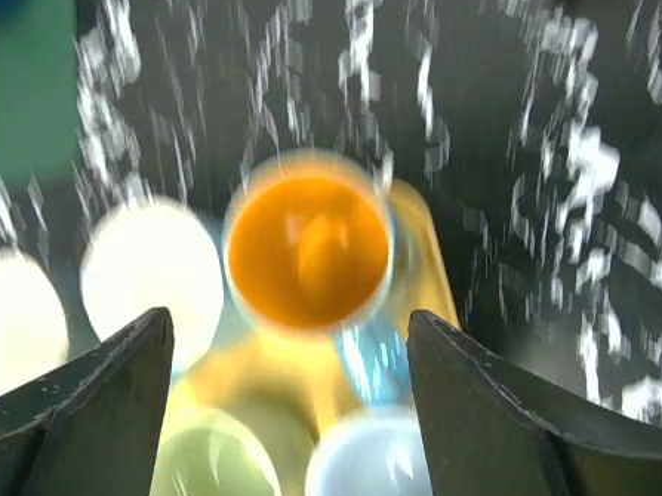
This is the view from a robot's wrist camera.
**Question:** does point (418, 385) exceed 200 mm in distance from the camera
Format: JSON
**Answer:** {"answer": false}

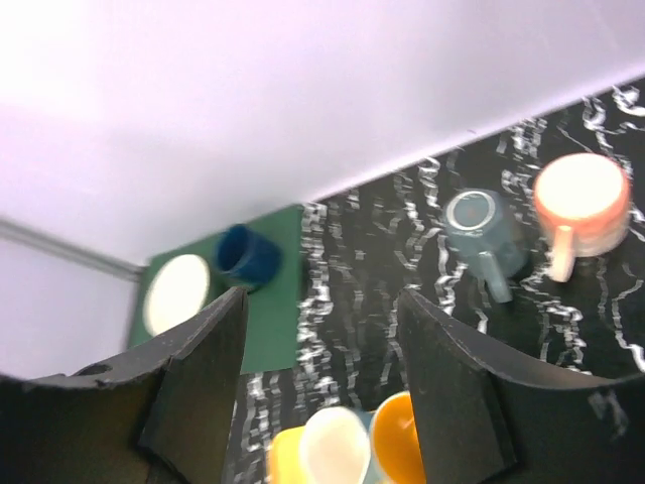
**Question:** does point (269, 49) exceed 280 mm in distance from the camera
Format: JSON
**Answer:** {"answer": true}

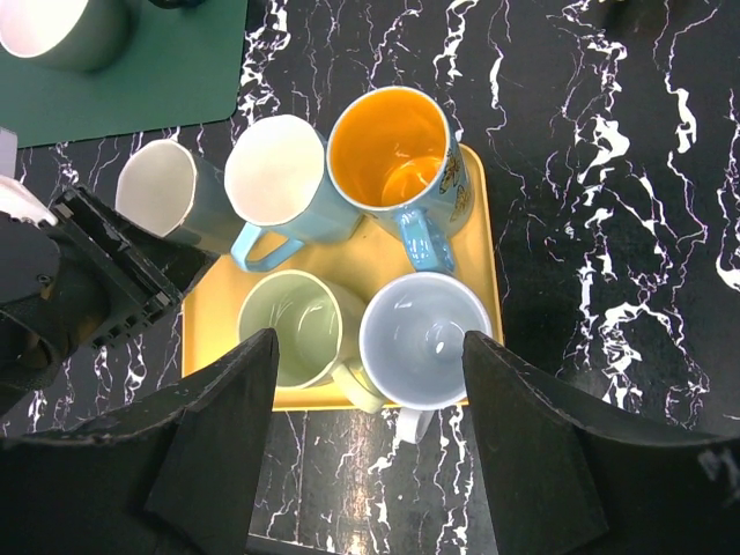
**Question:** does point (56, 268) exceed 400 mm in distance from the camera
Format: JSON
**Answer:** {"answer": false}

